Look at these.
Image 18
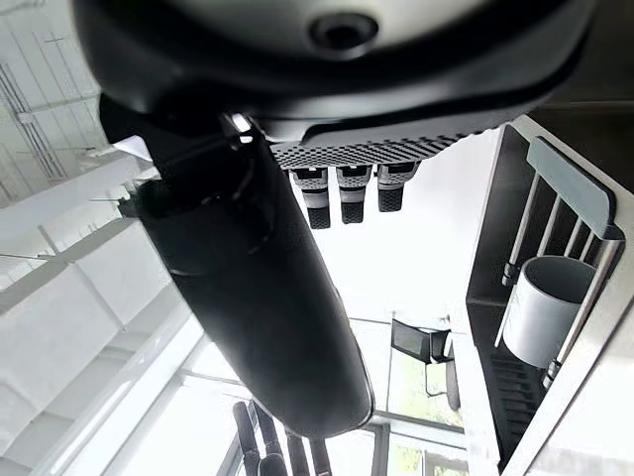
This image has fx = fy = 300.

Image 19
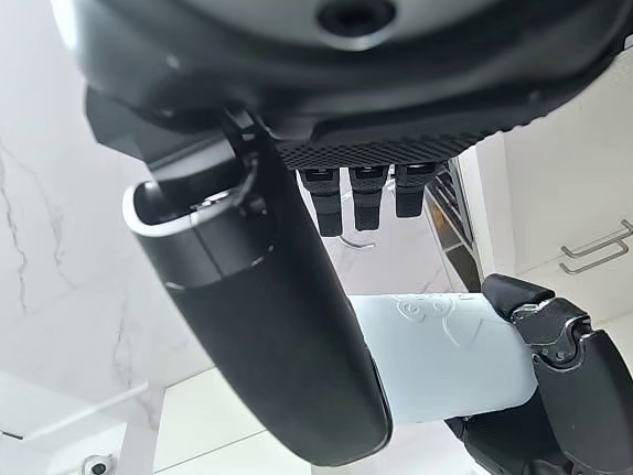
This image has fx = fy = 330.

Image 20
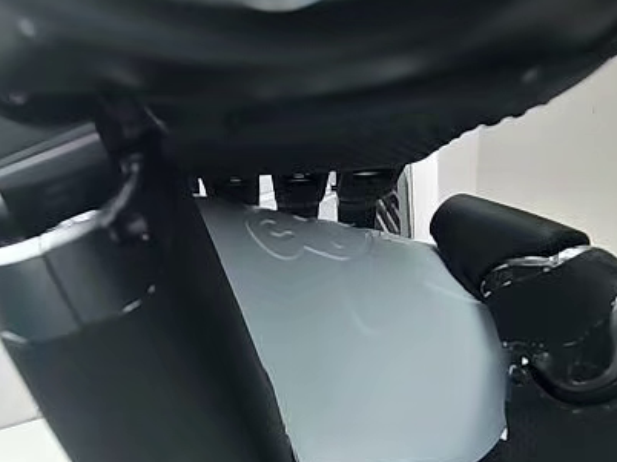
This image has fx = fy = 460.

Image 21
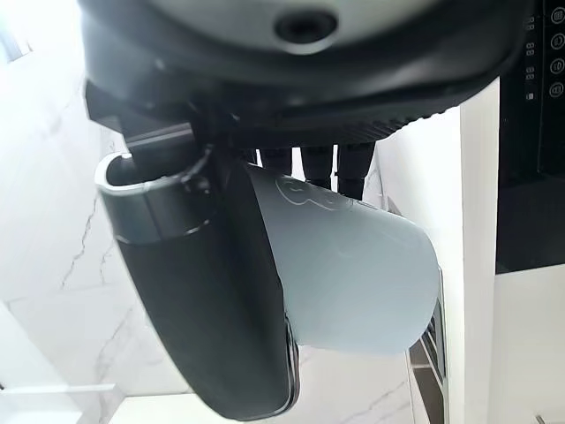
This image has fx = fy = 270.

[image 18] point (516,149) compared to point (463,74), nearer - point (463,74)
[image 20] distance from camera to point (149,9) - 1.9 in
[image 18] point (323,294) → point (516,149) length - 20.2 in
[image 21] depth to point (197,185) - 2.5 in
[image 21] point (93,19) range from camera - 1.7 in
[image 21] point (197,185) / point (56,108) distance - 41.5 in
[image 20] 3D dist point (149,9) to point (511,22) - 1.5 in
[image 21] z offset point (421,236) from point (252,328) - 1.6 in
